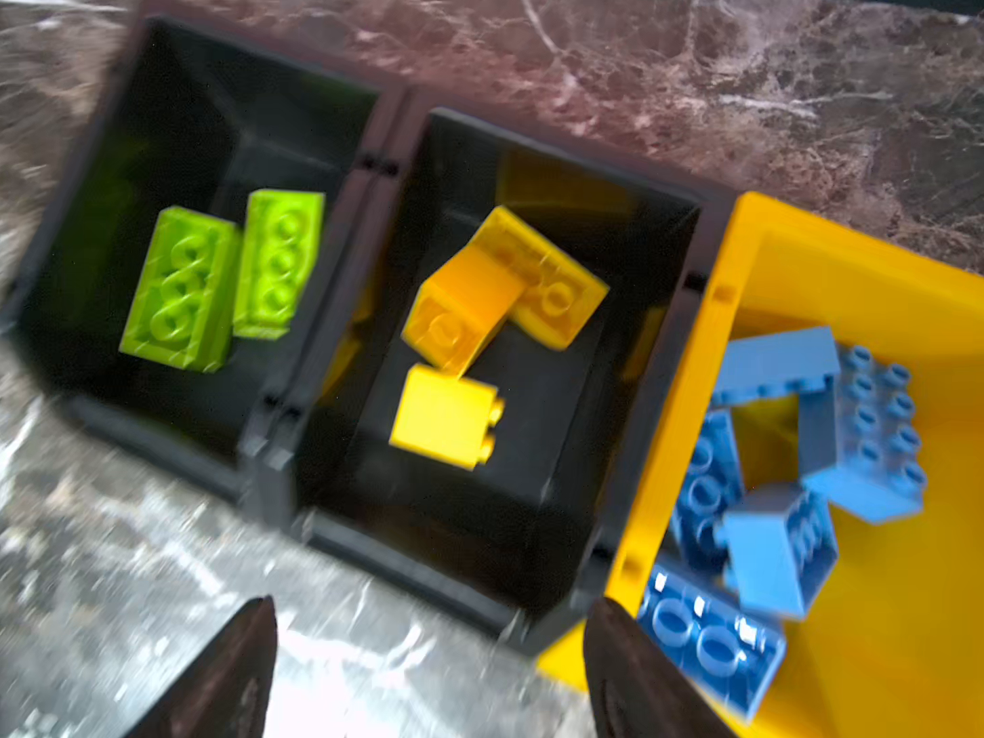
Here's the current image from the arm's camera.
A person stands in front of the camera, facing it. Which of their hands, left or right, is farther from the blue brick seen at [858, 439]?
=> right
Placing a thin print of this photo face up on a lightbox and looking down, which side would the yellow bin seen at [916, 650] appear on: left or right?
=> right
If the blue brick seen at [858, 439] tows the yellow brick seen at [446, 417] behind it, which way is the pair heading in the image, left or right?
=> right
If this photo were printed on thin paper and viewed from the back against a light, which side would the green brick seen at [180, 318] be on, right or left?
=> right
